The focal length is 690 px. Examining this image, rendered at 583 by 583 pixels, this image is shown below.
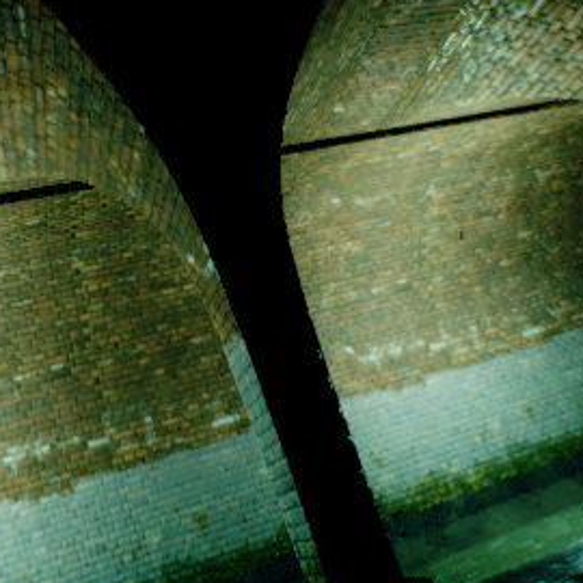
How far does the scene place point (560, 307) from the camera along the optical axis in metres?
11.3

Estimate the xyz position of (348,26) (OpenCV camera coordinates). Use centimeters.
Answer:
(46, -225, 584)

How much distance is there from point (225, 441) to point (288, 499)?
495cm

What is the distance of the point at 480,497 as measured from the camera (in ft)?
31.6

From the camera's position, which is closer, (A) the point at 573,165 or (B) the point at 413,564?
(B) the point at 413,564

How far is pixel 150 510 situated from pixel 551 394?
6.07 metres

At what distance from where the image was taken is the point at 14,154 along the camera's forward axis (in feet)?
17.5

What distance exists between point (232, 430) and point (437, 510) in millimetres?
2861

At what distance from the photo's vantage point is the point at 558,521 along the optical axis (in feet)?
28.7

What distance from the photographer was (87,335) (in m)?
8.47

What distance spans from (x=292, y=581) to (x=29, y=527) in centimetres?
316

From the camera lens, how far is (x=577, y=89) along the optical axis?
715 centimetres

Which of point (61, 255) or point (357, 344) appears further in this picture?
point (357, 344)

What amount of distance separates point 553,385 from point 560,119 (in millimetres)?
3872

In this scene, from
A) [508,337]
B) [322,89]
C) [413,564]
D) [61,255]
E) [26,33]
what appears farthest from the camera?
[508,337]

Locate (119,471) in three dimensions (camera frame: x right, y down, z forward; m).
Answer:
(-2.15, 2.20, 8.42)

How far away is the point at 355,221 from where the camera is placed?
9.64 metres

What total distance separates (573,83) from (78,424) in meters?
6.70

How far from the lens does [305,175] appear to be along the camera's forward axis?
8317mm

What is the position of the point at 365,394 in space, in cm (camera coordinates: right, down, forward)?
(97, 139, 979)

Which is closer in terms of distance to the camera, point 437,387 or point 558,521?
point 558,521

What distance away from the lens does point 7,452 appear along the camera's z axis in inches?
317

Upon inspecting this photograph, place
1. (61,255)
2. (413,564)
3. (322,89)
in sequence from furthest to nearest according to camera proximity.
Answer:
(413,564) > (61,255) > (322,89)
